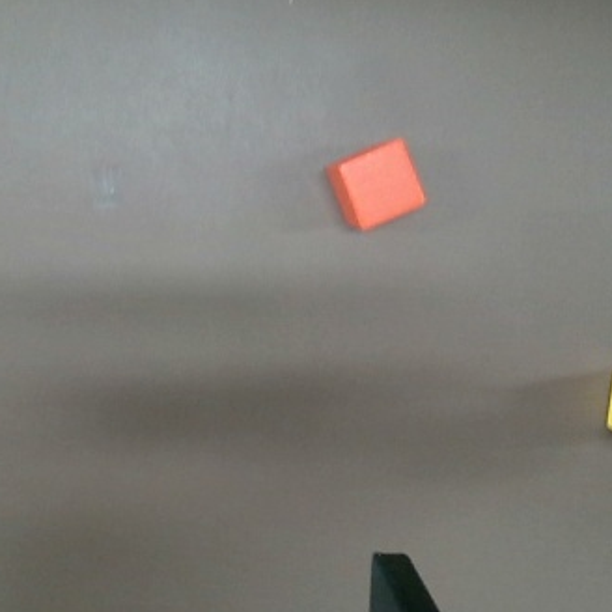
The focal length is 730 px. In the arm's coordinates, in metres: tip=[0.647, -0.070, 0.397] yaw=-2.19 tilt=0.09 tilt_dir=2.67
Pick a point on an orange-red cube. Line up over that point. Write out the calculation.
Orange-red cube: at (375, 183)
Going straight down, the gripper lands at: (184, 281)
Gap right in the image ~ 0.136 m
Gap up in the image ~ 0.075 m
Image right, in the arm's axes = (cos(yaw), sin(yaw)) = (cos(-2.19), sin(-2.19)) = (-0.580, -0.814)
Image up, in the arm's axes = (-sin(yaw), cos(yaw)) = (0.814, -0.580)
Move = gap right * image right + gap up * image up = 0.136 * (-0.580, -0.814) + 0.075 * (0.814, -0.580) = (-0.018, -0.154) m
Goal = tip + move = (0.647, -0.070) + (-0.018, -0.154) = (0.629, -0.224) m
Distance to move = sqrt((-0.018)**2 + (-0.154)**2) = 0.155 m
Lined up before moving (within 0.02 m)? 0.155 >= 0.02, so no
